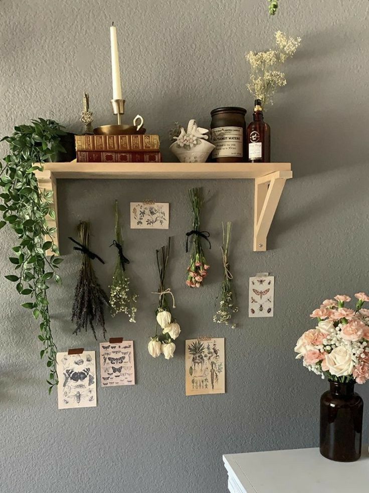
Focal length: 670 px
The dark brown glass vase at column 340, row 423 has a width of 0.4 ft.
In the real world, the longest dimension of the baby's breath bundle at column 122, row 279 is about 1.1 ft.
The object referred to as the brown leather book at column 118, row 142 is roughly 0.7 ft long.
The brown leather book at column 118, row 142 lies at roughly 5.7 ft from the camera.
At its longest, the red leather book at column 117, row 156 measures roughly 0.7 ft.
